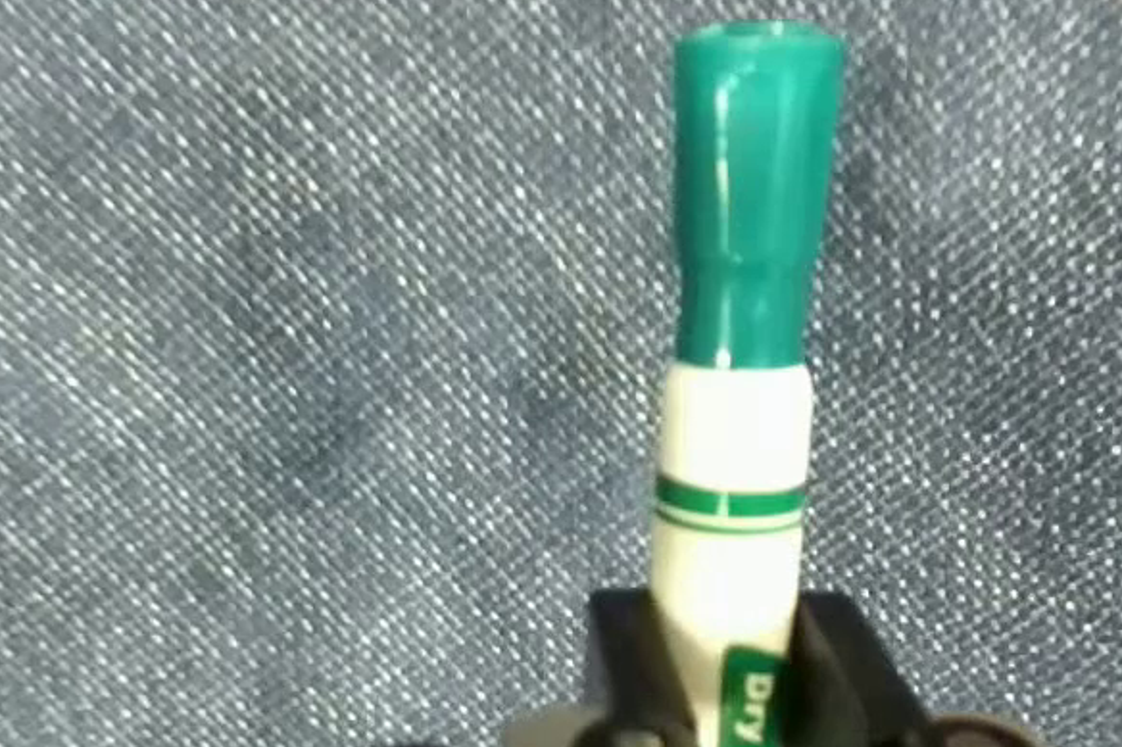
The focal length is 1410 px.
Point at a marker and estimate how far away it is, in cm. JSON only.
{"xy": [754, 68], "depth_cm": 14.6}
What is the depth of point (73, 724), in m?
0.29
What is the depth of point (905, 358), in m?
0.27
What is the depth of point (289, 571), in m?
0.28
